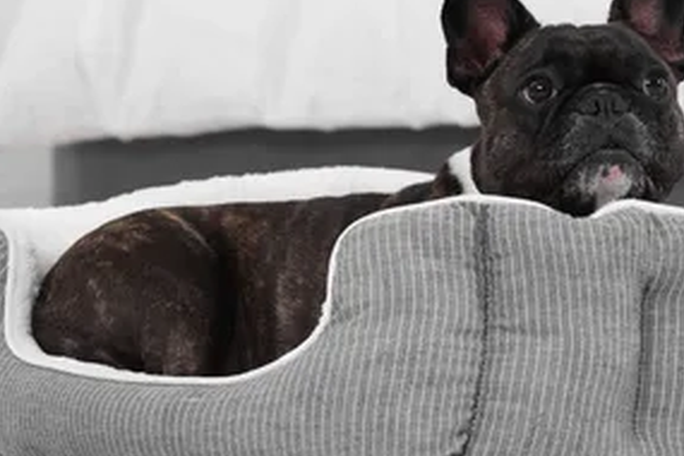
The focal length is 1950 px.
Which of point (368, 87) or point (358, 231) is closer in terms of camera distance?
point (358, 231)

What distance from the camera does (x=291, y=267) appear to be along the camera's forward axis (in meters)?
1.76

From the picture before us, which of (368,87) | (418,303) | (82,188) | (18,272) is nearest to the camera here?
(418,303)

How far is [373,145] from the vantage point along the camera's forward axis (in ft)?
9.53

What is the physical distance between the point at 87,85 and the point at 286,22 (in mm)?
388

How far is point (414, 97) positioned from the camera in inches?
109

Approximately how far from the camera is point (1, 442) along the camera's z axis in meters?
1.69

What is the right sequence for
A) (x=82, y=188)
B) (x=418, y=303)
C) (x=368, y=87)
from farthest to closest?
1. (x=82, y=188)
2. (x=368, y=87)
3. (x=418, y=303)

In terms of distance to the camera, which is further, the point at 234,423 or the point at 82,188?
the point at 82,188

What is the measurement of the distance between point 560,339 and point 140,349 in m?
0.40

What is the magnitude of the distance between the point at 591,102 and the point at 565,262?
160 mm

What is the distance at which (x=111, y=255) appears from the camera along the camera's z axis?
1.71 metres

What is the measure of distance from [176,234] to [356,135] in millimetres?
1193

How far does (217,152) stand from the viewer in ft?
10.1

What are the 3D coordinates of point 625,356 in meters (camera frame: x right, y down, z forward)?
(0.22, 0.10, 1.51)

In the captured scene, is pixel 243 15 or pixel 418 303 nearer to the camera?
pixel 418 303

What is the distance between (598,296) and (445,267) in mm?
120

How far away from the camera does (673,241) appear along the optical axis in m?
1.52

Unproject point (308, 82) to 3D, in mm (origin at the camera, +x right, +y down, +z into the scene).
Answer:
(-49, -213, 2869)

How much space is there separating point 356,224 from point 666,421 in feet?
0.95

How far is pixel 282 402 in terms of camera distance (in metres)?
1.48

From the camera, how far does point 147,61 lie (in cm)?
305

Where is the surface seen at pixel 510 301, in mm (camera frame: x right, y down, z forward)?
(127, 55, 1483)
